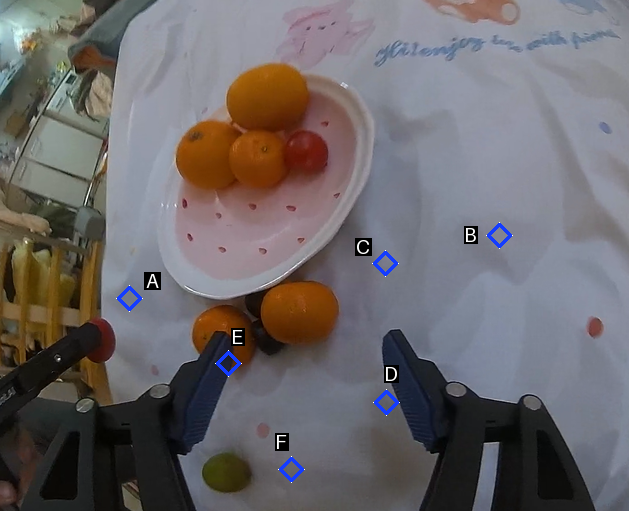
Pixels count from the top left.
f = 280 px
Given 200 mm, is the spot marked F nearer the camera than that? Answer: yep
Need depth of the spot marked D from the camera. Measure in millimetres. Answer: approximately 128 mm
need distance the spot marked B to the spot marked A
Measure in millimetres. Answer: approximately 310 mm
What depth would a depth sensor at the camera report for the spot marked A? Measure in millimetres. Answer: approximately 234 mm
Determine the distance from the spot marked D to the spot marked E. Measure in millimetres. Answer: approximately 83 mm
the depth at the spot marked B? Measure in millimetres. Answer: approximately 125 mm
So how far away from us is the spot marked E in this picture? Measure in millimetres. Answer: approximately 109 mm
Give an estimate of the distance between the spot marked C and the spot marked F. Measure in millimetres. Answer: approximately 137 mm
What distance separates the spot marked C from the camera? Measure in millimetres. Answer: approximately 156 mm
